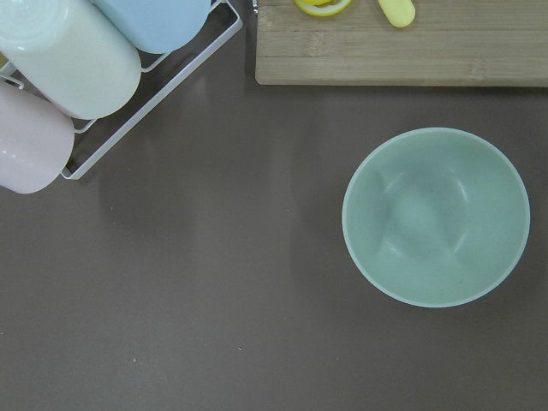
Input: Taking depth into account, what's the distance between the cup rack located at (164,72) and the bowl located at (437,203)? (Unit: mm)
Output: 281
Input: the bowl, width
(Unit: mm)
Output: 136
